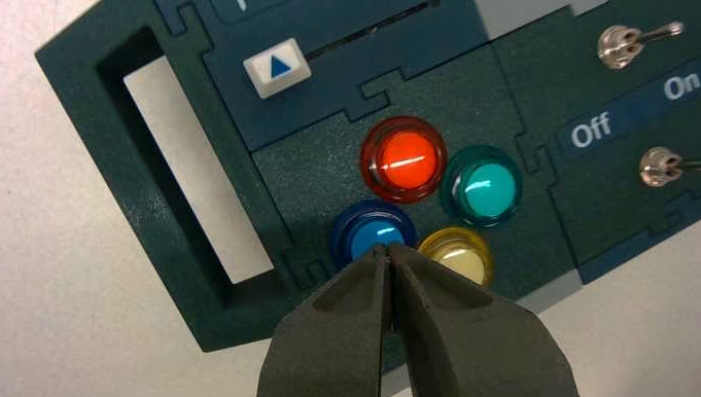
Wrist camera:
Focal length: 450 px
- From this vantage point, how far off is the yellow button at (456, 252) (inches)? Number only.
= 7
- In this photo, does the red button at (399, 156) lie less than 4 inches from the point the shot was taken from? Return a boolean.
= False
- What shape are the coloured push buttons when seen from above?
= Round
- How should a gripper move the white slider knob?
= Push or pull it gently along the line of its slot, without pressing down hard.
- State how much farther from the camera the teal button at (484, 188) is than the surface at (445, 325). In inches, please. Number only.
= 3
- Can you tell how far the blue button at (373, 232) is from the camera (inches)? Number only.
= 6
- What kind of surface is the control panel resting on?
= It is resting on a plain, pale, light-coloured surface.
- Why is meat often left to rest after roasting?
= Resting helps the meat keep more of its juices when it is carved.
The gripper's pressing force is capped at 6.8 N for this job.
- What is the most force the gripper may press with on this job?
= 6.8 N
